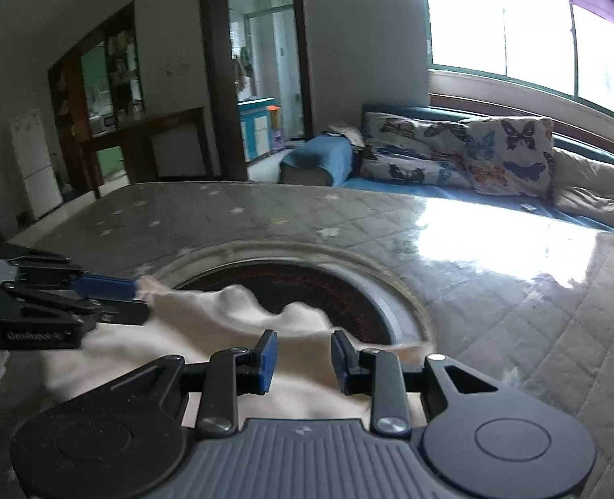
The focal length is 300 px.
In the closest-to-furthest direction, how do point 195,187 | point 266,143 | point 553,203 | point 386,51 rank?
point 195,187 → point 553,203 → point 386,51 → point 266,143

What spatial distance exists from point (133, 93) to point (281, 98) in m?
2.11

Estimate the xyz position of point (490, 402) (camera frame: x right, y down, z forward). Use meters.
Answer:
(0.044, 0.035, 0.055)

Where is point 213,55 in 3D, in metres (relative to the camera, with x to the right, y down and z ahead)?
(-0.726, -1.546, 1.940)

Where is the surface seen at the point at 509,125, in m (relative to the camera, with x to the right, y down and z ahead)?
(1.113, -0.702, 1.278)

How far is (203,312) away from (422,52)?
76.62 inches

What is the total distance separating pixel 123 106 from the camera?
8.604 ft

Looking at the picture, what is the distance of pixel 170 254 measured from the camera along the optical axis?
349 millimetres

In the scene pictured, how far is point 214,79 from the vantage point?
6.726 ft

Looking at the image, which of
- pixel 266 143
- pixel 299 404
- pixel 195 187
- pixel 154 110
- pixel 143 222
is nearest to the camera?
pixel 299 404

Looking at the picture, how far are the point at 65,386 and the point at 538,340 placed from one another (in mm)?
401

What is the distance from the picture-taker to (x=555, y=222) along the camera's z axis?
14.36 inches

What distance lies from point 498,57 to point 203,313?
2821mm

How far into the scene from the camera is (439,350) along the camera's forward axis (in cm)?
19.9

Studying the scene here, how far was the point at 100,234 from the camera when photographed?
43.1 cm

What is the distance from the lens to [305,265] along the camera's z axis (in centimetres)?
31.0

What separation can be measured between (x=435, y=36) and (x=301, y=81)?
128.9 centimetres

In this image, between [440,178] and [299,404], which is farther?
[440,178]

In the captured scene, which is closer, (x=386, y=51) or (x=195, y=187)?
(x=195, y=187)

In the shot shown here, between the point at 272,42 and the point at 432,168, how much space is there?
3.45 meters

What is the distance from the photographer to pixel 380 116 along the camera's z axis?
1596 millimetres

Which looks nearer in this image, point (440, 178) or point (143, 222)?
point (143, 222)

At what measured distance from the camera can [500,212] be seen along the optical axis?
39.5 cm
